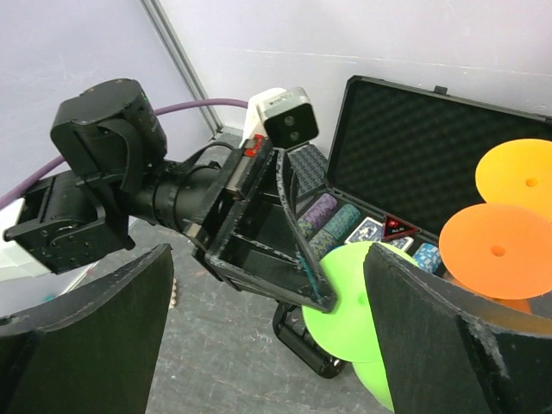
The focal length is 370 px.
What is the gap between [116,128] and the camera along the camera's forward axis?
24.4 cm

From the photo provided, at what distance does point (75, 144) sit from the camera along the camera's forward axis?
0.842 feet

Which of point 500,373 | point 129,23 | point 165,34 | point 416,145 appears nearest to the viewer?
point 500,373

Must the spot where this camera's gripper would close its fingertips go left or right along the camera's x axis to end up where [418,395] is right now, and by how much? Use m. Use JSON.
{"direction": "right", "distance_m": 0.040}

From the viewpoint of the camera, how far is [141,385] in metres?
0.110

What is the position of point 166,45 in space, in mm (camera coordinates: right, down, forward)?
(-271, -397, 910)

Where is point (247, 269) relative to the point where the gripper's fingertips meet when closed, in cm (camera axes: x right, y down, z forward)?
(-1.6, 2.4, 9.7)

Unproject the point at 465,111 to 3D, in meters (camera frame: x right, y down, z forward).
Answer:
(0.273, -0.138, 0.539)

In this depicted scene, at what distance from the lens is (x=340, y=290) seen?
231mm

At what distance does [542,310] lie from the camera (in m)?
0.524

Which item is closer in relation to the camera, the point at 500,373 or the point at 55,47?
the point at 500,373

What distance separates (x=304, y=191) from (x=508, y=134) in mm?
386

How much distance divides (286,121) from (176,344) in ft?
1.707

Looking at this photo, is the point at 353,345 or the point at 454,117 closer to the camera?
the point at 353,345

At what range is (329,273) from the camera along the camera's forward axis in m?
0.240

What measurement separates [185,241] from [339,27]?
52.8 cm

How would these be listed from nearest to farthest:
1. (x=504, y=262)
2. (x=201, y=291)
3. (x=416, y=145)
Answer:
(x=504, y=262) < (x=416, y=145) < (x=201, y=291)

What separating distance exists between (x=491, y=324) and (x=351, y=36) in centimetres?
63.7

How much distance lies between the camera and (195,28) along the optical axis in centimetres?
84.4

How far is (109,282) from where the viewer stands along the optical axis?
101 mm

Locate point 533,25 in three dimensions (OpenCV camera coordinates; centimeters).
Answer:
(31.5, -22.2, 45.6)

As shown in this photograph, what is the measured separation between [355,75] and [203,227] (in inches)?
19.66

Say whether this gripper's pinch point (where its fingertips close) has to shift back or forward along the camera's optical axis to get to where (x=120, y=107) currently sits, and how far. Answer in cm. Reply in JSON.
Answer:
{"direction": "forward", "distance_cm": 9.5}

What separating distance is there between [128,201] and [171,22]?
29.01 inches

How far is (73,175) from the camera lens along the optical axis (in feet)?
1.051

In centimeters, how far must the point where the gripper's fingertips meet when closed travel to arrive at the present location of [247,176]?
11.7

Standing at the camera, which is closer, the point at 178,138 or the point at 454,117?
the point at 454,117
